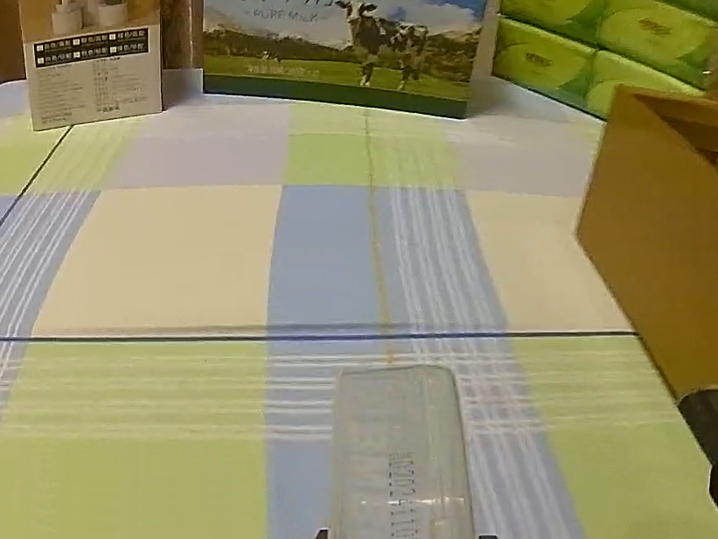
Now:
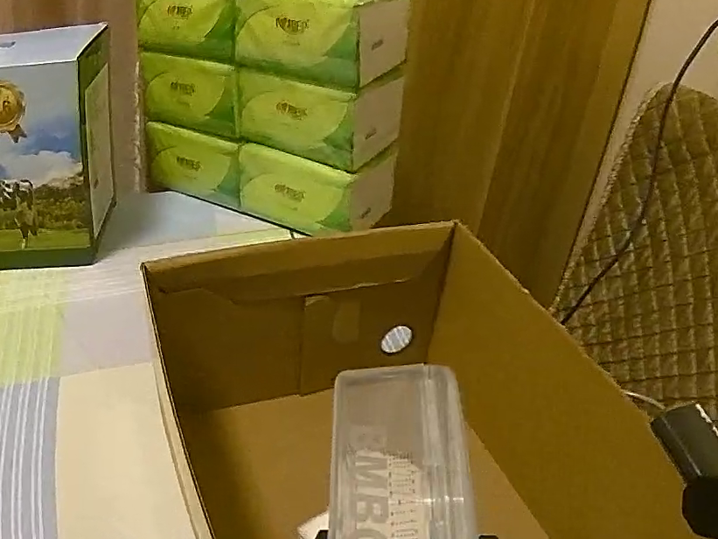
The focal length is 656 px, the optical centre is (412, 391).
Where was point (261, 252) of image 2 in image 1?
[704, 104]
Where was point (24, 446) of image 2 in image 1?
[446, 233]
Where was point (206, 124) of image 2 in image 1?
[567, 28]
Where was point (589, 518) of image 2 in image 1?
out of view
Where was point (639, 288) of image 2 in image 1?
out of view
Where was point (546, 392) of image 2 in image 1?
out of view
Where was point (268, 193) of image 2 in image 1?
hidden
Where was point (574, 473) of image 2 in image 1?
out of view
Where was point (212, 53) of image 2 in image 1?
out of view
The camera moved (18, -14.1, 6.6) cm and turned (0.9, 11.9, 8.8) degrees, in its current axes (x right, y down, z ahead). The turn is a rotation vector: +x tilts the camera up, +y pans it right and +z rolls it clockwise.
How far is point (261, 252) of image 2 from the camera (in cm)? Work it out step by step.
Match in image 1: (704, 104)
Lens distortion: too large to triangulate
Estimated depth: about 37.8 cm
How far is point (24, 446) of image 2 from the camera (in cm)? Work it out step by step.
Match in image 1: (446, 233)
Lens distortion: too large to triangulate
Estimated depth: about 39.8 cm
